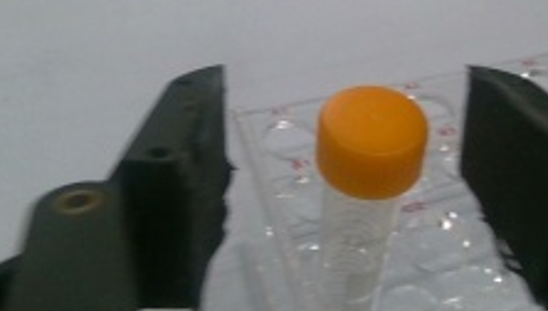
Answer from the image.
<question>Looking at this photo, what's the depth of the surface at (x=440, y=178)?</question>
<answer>6.2 inches</answer>
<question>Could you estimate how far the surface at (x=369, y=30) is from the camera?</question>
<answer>13.1 inches</answer>
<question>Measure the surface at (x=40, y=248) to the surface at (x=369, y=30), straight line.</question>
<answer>11.6 inches</answer>
